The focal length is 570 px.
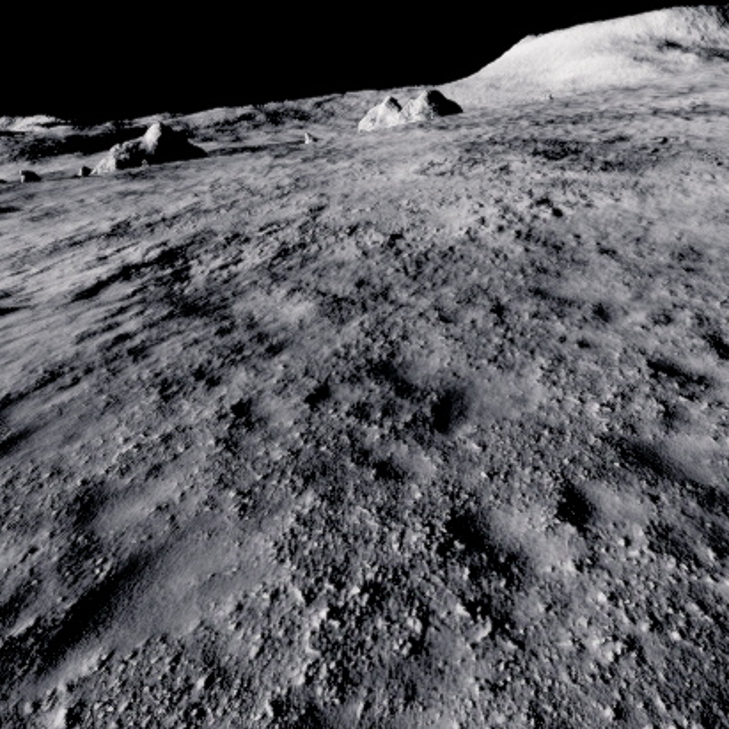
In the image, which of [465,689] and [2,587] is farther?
[2,587]

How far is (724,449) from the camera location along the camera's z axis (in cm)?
556

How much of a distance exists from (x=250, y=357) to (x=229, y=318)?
2.76 metres

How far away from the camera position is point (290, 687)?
401 cm

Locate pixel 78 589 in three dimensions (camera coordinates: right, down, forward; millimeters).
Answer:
(-2334, 1855, 5291)

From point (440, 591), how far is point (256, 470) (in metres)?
2.81

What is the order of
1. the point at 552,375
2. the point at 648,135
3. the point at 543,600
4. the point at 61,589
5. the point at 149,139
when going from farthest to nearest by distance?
the point at 149,139, the point at 648,135, the point at 552,375, the point at 61,589, the point at 543,600

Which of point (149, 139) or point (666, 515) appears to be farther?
point (149, 139)

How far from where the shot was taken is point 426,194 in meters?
24.0

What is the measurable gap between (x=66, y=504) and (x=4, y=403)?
13.2 feet

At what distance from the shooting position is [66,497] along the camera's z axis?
6747 mm

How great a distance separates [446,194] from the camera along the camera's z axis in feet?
76.1

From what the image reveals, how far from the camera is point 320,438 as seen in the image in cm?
708

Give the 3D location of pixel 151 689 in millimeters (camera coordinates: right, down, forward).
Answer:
(-1382, 2154, 4219)

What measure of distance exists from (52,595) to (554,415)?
5261mm

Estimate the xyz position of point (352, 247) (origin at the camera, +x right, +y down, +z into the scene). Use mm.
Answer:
(-288, -3590, 17134)

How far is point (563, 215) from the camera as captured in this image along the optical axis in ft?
54.1

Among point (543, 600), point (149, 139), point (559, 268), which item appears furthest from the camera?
point (149, 139)

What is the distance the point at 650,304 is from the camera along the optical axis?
9421 millimetres

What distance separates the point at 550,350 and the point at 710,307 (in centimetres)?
307

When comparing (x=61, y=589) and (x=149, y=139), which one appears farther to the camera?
(x=149, y=139)

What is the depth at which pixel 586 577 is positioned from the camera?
436 centimetres

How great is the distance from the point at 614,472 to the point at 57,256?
2374cm
